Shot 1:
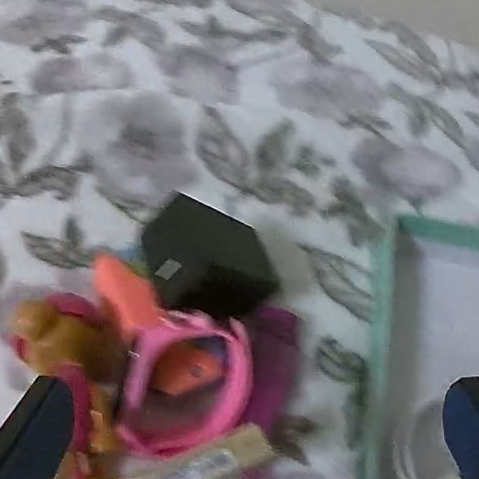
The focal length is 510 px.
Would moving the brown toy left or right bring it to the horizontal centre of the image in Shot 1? Right
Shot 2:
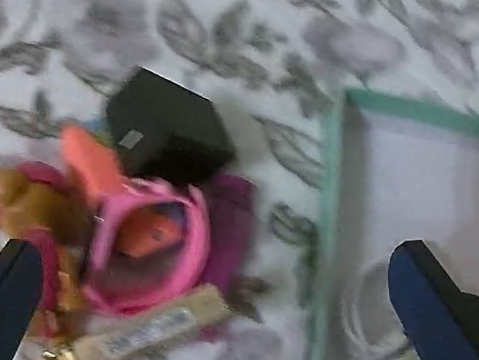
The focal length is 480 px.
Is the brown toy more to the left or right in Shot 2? Left
